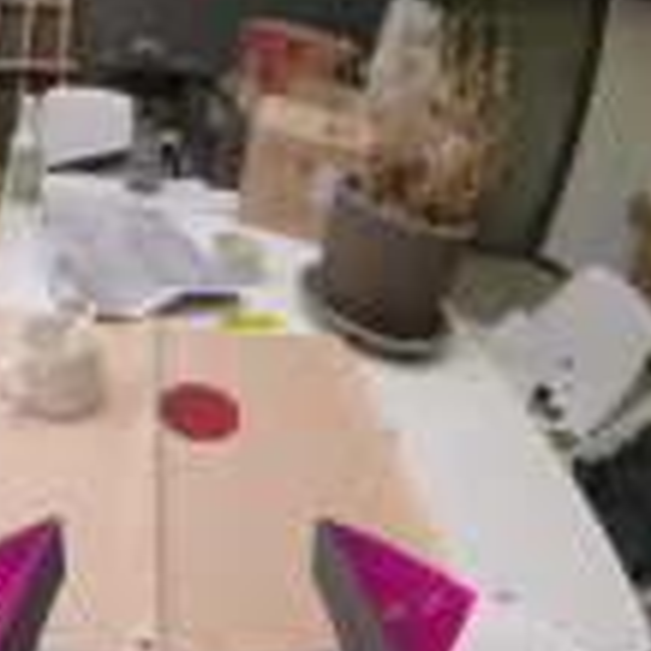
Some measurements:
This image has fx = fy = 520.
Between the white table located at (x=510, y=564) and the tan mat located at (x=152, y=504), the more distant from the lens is the white table.
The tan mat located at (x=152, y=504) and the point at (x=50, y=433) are 13.9 centimeters apart.
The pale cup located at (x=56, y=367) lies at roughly 44.7 centimeters from the camera.
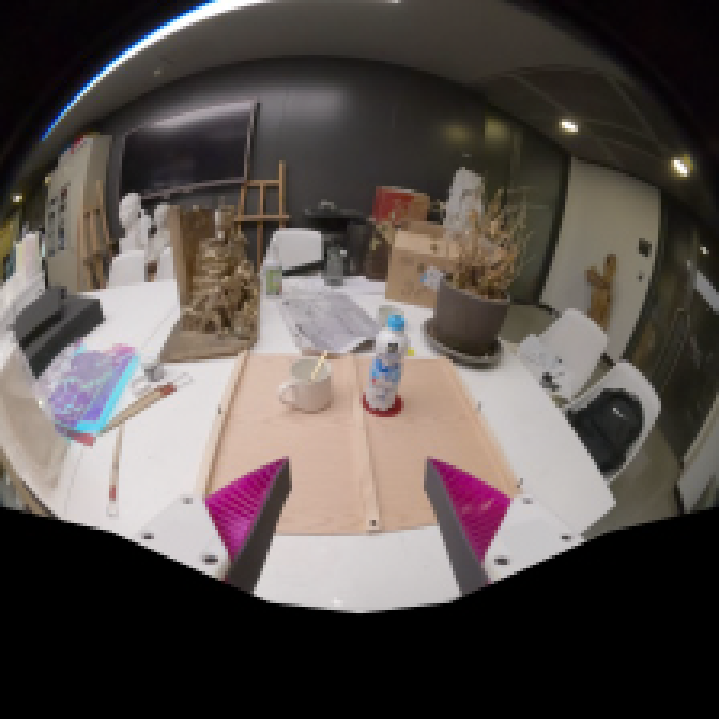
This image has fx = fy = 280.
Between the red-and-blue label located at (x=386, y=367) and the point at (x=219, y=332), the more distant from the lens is the point at (x=219, y=332).
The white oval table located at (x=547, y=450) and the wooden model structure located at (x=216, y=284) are 97.0 centimeters apart.
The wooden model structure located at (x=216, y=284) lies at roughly 71.0 centimeters from the camera.
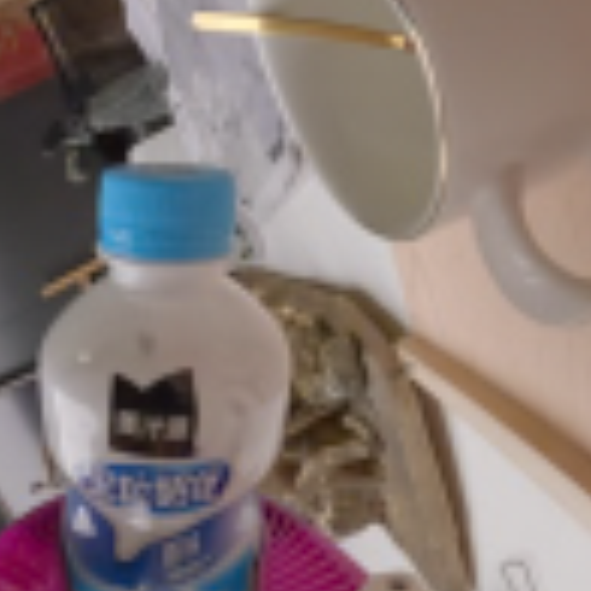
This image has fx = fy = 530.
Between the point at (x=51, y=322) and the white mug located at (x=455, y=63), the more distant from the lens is the point at (x=51, y=322).
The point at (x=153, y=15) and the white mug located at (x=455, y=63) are 65.9 centimeters apart.
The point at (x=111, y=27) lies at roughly 141.0 centimeters from the camera.
